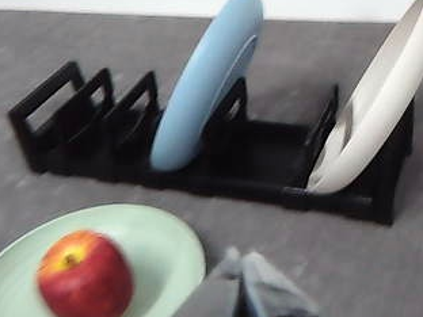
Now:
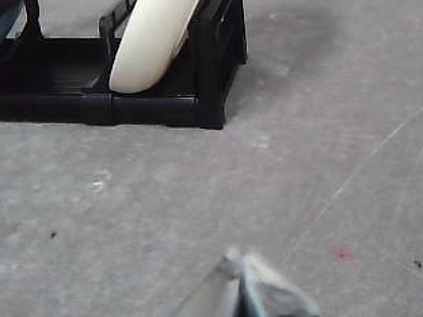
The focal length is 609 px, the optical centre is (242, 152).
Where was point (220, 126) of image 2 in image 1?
[390, 223]
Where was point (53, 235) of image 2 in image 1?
hidden
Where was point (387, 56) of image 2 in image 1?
out of view
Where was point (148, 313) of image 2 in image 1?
out of view
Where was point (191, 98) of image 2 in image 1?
[370, 198]
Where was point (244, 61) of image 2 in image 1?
[410, 152]
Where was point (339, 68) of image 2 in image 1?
out of view
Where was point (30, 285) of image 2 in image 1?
out of view
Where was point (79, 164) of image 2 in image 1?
[282, 248]
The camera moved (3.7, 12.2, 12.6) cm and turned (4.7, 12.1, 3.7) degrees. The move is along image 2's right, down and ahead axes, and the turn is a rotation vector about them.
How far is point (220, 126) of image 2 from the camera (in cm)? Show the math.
In image 1: (390, 223)
Lens distortion: small
Without the rotation = (390, 223) rotated by (-4.7, -12.1, -3.7) degrees = (265, 266)
Parallax in y = 266 - 126 = 140 px
Pixels from centre = 266 - 152 = 114 px
Depth = (focal length × move down - pixels from centre × move ahead) / parallax = (609 × 12.2 - 114 × 12.6) / 140 = (7429.8 - 1436.4) / 140 = 5993.4 / 140 = 42.8 cm
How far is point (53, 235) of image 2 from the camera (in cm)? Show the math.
In image 1: hidden, so can't triangulate
Depth by eye ≈ 34.0 cm
